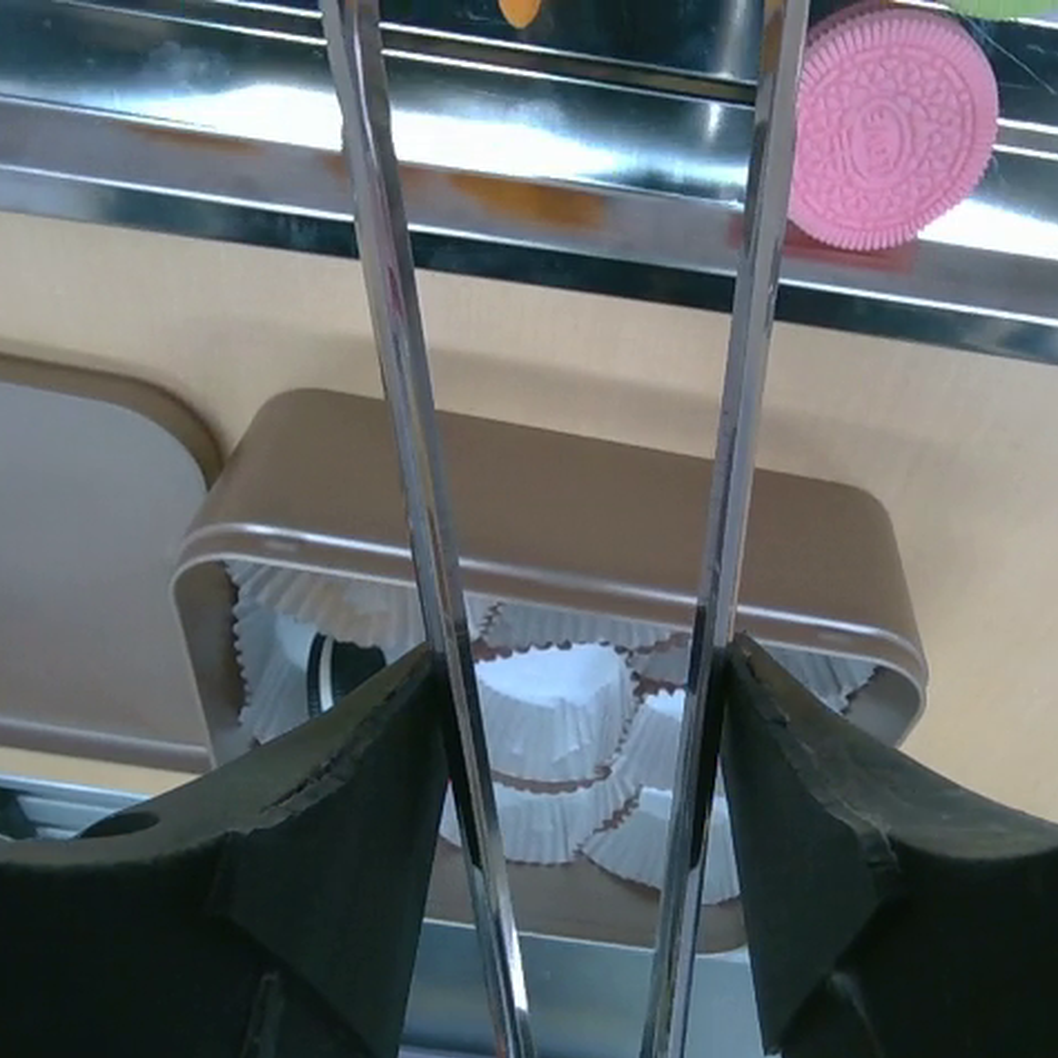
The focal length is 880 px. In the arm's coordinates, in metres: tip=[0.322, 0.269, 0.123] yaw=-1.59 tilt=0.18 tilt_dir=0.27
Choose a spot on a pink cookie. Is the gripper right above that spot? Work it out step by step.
Pink cookie: pixel (898, 123)
Going straight down, the gripper lands at: (613, 373)
Offset right in the image ≈ 0.057 m
Offset up in the image ≈ 0.063 m
Image right, in the arm's axes = (cos(yaw), sin(yaw)) = (cos(-1.59), sin(-1.59)) = (-0.019, -1.000)
Image up, in the arm's axes = (-sin(yaw), cos(yaw)) = (1.000, -0.019)
Move = offset right × image right + offset up × image up = 0.057 × (-0.019, -1.000) + 0.063 × (1.000, -0.019) = (0.062, -0.058) m
Goal = tip + move = (0.322, 0.269) + (0.062, -0.058) = (0.384, 0.211) m
Distance to move = √(0.062² + (-0.058)²) = 0.085 m
Lined up (within 0.02 m)? 0.085 ≥ 0.02, so no
